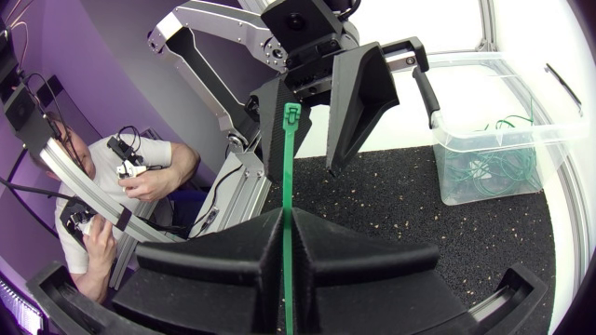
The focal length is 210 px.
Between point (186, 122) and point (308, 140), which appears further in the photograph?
point (186, 122)

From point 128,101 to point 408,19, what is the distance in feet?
5.246

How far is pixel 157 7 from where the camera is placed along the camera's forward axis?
3.423ft

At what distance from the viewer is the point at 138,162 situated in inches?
18.66

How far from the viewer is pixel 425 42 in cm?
50.4

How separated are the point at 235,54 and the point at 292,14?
195.4cm

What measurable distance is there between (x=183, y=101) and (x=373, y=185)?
1.393 metres

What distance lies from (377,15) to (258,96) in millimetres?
598

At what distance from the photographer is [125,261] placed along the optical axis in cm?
48.8

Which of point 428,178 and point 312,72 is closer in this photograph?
point 312,72

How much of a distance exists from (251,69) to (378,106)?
210.2cm

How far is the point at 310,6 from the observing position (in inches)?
4.96

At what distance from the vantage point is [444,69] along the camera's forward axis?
0.493m

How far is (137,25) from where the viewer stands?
94.6 cm

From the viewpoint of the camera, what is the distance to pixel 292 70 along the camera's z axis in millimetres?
161

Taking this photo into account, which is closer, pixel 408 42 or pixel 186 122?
pixel 408 42

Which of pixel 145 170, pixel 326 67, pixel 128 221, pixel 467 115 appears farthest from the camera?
pixel 145 170

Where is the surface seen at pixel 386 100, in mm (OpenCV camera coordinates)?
(68, -40, 134)

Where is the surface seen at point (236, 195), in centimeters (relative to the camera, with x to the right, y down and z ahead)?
(-12.3, 9.0, 47.6)

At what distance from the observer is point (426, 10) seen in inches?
16.56

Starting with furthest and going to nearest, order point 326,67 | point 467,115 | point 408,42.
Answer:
point 467,115, point 326,67, point 408,42

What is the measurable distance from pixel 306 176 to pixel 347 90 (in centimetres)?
35.5

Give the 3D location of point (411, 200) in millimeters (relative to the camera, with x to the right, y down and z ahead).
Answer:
(203, 72, 306)
